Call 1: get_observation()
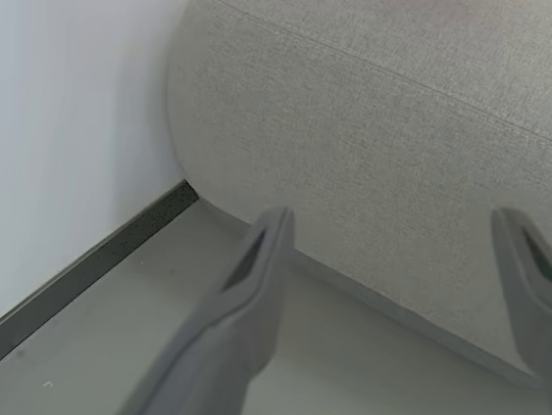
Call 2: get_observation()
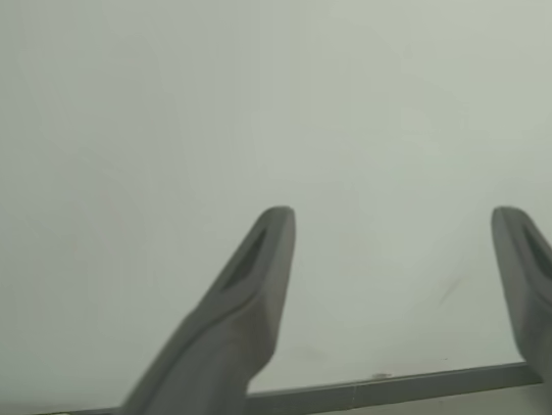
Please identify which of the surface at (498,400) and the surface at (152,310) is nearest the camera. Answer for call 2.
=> The surface at (152,310).
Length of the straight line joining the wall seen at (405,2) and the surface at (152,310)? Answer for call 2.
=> 401 mm.
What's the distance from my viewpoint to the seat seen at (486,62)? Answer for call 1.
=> 353 mm.
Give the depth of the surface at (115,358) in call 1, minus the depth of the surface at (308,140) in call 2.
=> 117 mm.
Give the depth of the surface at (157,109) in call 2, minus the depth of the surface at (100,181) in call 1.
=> -144 mm.
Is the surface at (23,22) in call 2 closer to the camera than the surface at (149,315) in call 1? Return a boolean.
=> True
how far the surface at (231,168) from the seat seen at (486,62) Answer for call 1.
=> 274 mm.
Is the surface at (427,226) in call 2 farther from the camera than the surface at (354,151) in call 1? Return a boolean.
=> True
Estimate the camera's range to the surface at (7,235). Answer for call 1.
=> 542 mm.
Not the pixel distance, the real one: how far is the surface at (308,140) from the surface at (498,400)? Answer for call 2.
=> 495 mm.
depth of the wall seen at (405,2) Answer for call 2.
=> 408 mm.
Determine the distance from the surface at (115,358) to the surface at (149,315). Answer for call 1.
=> 56 mm.
